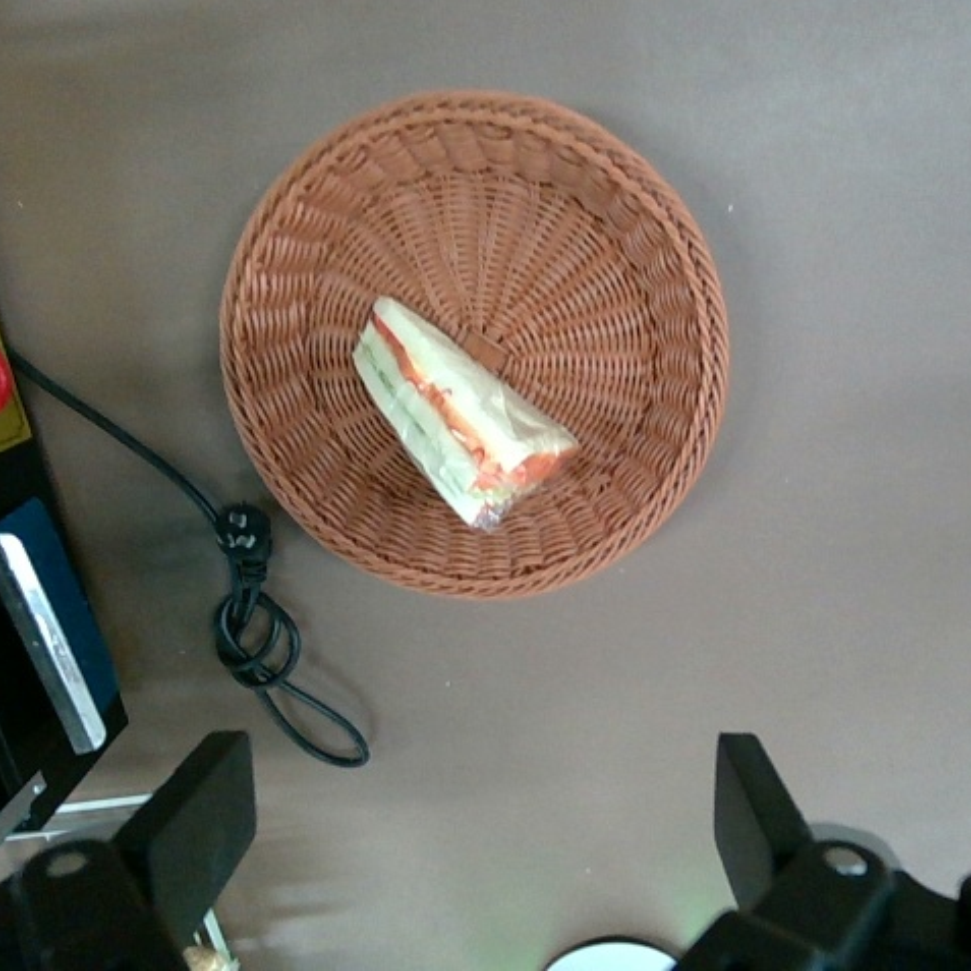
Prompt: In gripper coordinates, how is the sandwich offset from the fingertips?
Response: 3.3 centimeters left; 5.1 centimeters up; 27.5 centimeters forward

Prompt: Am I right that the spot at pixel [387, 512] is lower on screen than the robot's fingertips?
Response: no

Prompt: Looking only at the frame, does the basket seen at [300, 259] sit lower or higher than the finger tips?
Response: higher

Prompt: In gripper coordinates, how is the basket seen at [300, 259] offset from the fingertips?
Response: 13.3 centimeters left; 13.8 centimeters up; 33.0 centimeters forward

